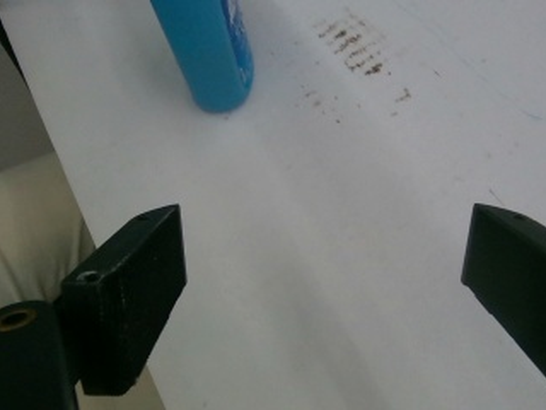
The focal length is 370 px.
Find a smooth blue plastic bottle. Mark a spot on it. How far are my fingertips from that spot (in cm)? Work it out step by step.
Where the fingertips would meet: pixel (318, 233), depth: about 11.2 cm
Smooth blue plastic bottle: pixel (203, 26), depth: about 20.9 cm
Forward = object depth - fingertip depth = 20.9 - 11.2 = 9.7 cm
Right of the fingertips: about -5.7 cm
Down from the fingertips: about -11.0 cm
Straight-line distance = sqrt(forward^2 + right^2 + down^2) = sqrt(9.7^2 + (-5.7)^2 + (-11.0)^2) = 15.7 cm
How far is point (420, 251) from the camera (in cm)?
22.9
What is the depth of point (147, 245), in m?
0.079
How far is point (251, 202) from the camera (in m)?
0.249
